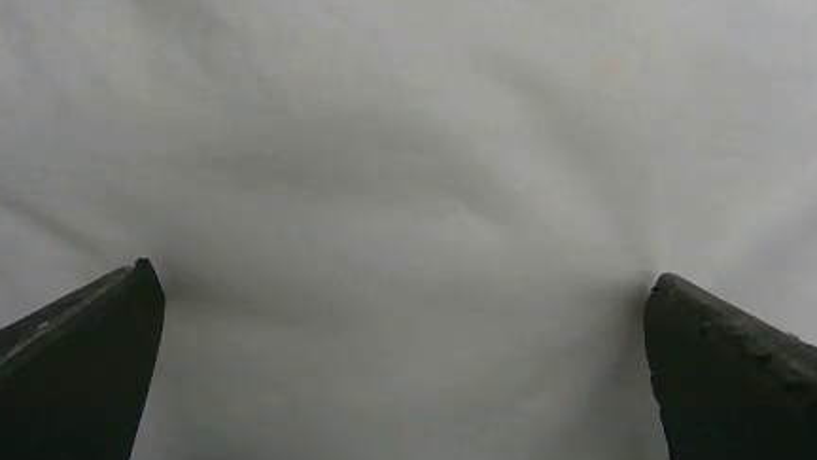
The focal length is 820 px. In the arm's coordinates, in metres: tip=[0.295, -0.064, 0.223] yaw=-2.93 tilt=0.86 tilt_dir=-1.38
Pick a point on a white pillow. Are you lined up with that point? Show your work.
White pillow: at (437, 27)
Where the gripper would land if lowered straight down: (395, 277)
Gap right in the image: about 0.008 m
Gap up in the image: about 0.050 m
Image right, in the arm's axes = (cos(yaw), sin(yaw)) = (cos(-2.93), sin(-2.93)) = (-0.978, -0.210)
Image up, in the arm's axes = (-sin(yaw), cos(yaw)) = (0.210, -0.978)
Move = gap right * image right + gap up * image up = 0.008 * (-0.978, -0.210) + 0.050 * (0.210, -0.978) = (0.003, -0.051) m
Goal = tip + move = (0.295, -0.064) + (0.003, -0.051) = (0.298, -0.115) m
Length of the move = sqrt(0.003^2 + (-0.051)^2) = 0.051 m
Lined up (within 0.02 m)? 0.051 >= 0.02, so no
